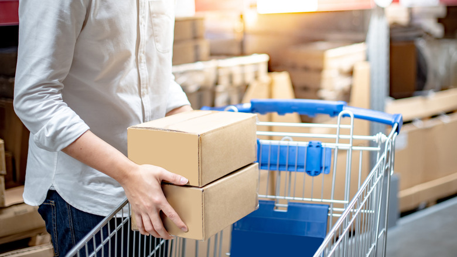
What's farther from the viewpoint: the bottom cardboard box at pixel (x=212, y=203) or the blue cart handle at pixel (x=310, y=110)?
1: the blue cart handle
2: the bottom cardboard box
1
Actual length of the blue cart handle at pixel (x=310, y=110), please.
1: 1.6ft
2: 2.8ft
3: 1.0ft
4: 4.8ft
1
